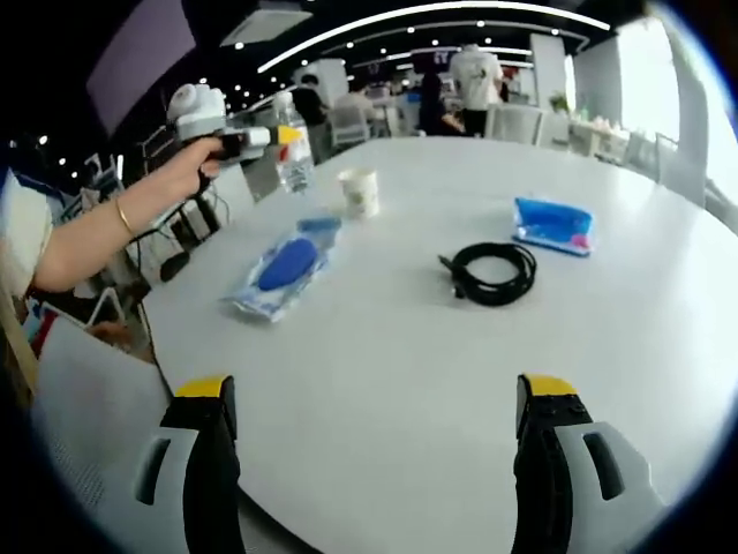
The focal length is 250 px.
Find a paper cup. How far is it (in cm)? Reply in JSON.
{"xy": [360, 185], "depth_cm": 38.2}
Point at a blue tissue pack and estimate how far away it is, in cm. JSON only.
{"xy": [551, 225], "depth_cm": 28.8}
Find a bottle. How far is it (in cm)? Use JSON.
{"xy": [295, 167], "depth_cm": 35.1}
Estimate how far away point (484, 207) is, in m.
0.389
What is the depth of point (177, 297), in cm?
35.8
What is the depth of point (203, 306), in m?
0.321
